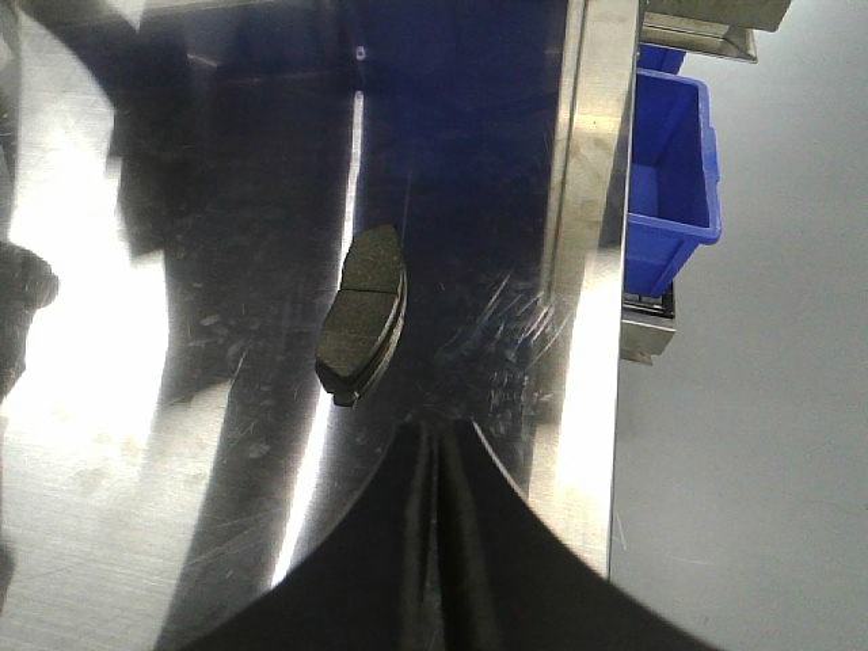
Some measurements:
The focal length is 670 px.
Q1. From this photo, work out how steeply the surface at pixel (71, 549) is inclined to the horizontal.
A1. 0°

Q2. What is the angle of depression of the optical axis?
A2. 56°

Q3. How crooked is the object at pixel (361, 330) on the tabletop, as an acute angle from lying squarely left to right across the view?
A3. 79°

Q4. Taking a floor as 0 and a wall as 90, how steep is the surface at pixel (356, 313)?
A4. 1°

